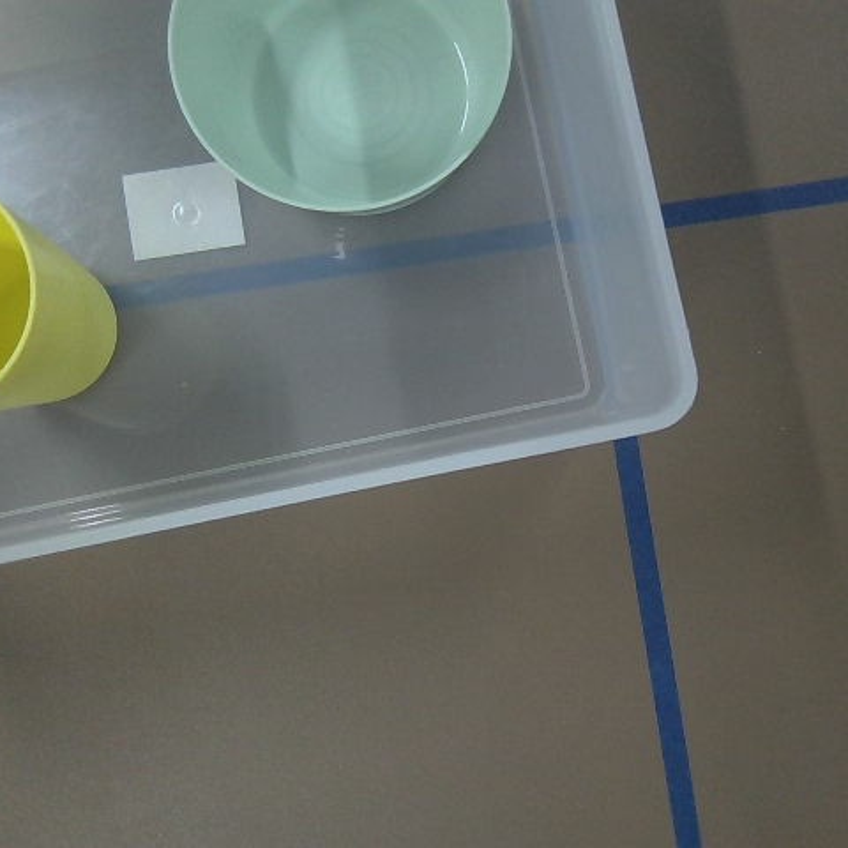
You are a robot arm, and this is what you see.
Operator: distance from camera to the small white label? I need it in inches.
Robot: 12.9 inches
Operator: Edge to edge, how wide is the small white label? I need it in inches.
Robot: 1.7 inches
